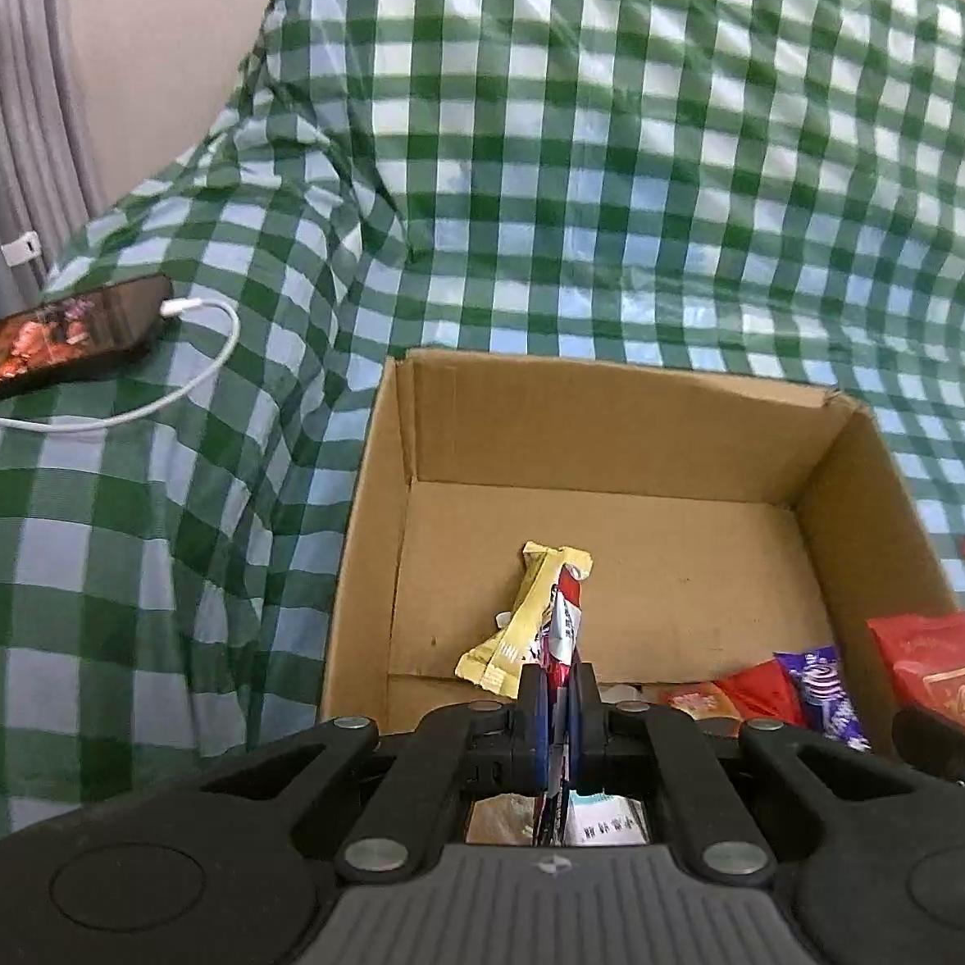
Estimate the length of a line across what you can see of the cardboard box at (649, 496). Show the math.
True size ≈ 17.4 cm
Endpoints: (636, 683), (659, 370)
Apparent size = √((659 - 636)² + (683 - 370)²) = 314 px
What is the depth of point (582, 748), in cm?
9.9
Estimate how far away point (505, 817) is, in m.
0.259
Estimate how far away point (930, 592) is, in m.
0.276
